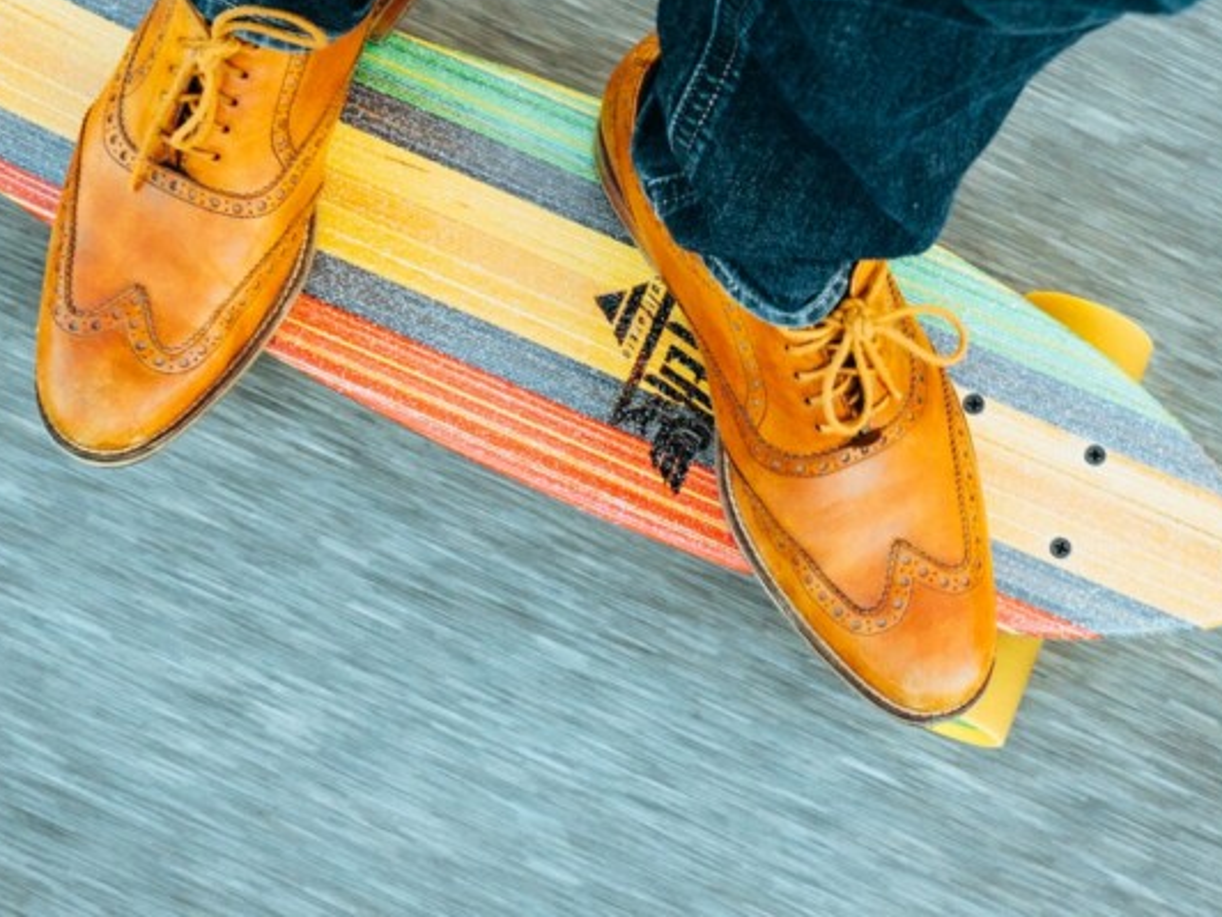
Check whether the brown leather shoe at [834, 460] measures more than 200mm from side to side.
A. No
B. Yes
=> A
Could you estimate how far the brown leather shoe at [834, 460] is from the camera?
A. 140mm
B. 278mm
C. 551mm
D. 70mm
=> C
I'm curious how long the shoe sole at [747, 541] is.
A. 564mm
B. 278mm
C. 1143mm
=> B
